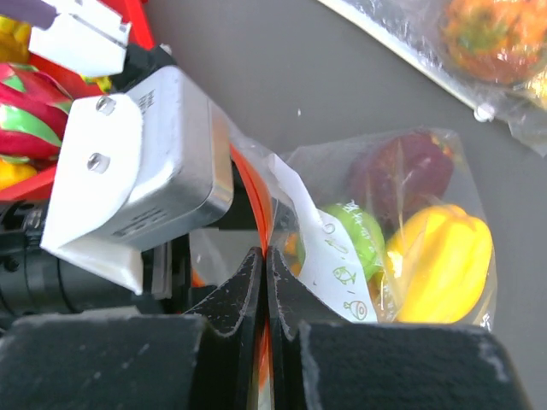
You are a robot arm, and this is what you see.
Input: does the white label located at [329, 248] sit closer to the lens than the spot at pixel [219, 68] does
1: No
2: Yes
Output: 2
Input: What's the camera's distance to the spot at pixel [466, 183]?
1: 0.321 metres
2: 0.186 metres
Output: 1
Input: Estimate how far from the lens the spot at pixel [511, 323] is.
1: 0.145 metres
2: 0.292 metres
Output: 2
